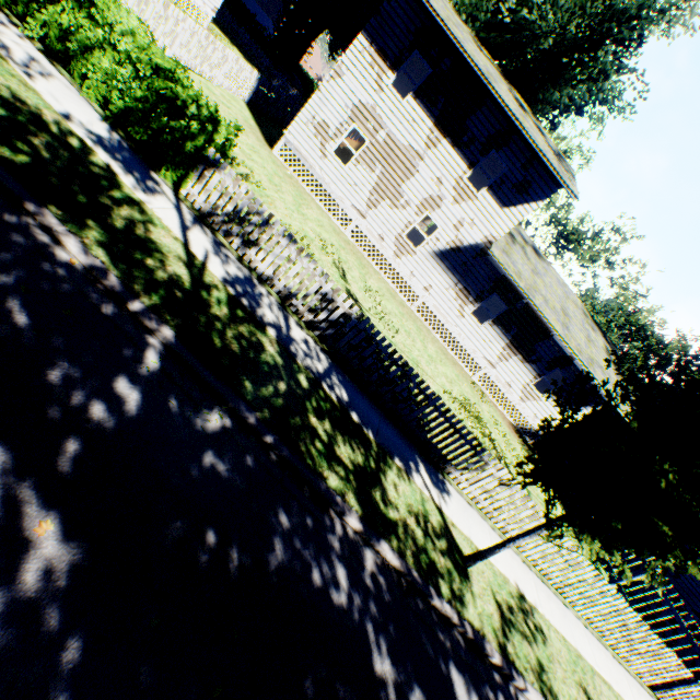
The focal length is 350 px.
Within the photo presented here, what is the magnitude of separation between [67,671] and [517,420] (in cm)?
2218

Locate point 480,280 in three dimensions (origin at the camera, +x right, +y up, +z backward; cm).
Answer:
(625, 332, -1673)

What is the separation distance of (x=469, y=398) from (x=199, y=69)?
18.5 m

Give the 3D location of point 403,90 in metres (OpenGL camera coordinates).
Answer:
(2.85, 13.95, -18.80)

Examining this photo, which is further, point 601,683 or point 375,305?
point 375,305

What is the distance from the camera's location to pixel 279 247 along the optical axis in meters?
7.73

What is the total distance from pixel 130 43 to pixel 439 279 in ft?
44.9

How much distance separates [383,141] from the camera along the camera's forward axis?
15.5 m

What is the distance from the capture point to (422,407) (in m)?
8.41

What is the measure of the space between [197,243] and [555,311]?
16.2 metres

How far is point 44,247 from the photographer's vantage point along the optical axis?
446 centimetres

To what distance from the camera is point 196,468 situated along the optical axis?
13.6 feet

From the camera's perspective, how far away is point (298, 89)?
147 feet

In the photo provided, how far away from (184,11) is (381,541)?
32181mm

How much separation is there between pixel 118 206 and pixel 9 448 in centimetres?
442

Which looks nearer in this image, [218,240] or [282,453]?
[282,453]

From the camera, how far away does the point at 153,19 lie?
39.1 ft

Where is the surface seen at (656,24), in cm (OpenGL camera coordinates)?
(2354, 2497, -2686)

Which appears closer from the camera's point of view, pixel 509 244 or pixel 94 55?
pixel 94 55

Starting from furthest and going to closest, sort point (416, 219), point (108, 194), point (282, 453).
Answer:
point (416, 219) → point (108, 194) → point (282, 453)

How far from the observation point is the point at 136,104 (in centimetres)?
692

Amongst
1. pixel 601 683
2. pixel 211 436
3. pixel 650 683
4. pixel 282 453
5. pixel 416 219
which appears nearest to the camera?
pixel 211 436

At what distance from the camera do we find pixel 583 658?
817 cm
